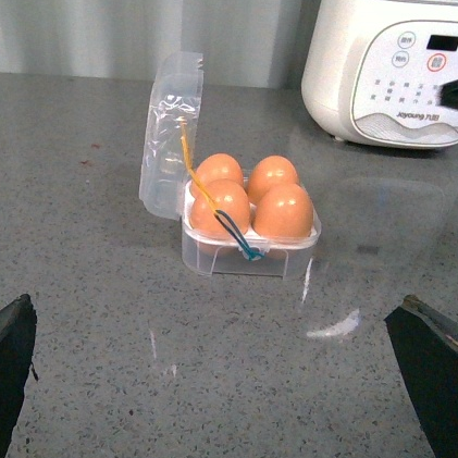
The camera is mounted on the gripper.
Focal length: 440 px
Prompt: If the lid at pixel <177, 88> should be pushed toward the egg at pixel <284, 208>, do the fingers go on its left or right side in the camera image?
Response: left

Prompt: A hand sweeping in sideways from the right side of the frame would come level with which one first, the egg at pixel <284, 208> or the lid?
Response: the egg

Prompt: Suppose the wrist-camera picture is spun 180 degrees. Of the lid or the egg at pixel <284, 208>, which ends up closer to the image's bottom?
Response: the lid

